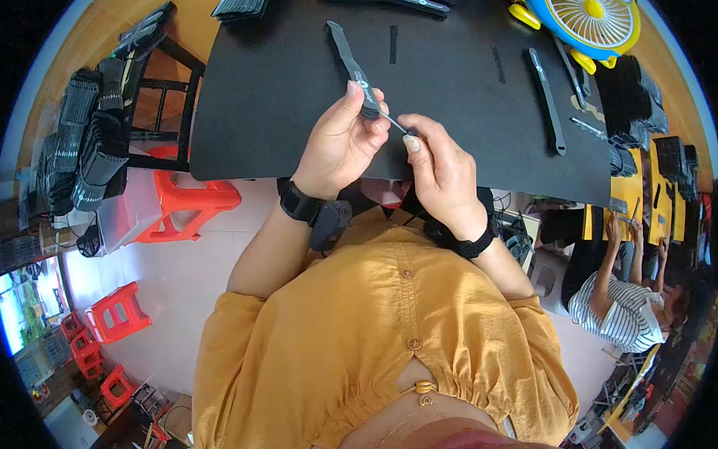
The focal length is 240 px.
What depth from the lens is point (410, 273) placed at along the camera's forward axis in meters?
0.251

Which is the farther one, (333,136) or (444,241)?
(444,241)

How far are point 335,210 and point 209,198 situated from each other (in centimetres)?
86.5

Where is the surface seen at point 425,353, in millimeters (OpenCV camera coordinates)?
(59, 114, 186)

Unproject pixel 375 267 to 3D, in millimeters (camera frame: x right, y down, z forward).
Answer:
(18, 46, 254)

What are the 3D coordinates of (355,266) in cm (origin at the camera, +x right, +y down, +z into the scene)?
(-0.4, 4.5, 25.2)

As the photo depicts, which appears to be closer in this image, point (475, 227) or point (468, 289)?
point (468, 289)

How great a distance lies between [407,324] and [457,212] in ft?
0.439

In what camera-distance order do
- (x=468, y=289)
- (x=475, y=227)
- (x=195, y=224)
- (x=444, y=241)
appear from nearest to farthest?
(x=468, y=289) < (x=475, y=227) < (x=444, y=241) < (x=195, y=224)

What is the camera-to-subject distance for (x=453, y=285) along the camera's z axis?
22.9 centimetres

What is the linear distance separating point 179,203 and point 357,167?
0.853 metres

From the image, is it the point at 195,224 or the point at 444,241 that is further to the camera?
the point at 195,224

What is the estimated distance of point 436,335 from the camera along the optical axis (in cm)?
19.6

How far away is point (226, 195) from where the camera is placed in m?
0.930

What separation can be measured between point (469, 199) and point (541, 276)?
1.013m

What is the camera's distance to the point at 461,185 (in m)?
0.236

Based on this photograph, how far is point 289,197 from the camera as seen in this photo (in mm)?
270

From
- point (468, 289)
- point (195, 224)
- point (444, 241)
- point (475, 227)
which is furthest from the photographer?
point (195, 224)

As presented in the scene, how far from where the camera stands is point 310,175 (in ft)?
0.841

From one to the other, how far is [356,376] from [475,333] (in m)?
0.120

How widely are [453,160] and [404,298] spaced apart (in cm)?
14.9

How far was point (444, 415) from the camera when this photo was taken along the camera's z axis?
139 millimetres

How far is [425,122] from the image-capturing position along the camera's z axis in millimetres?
220
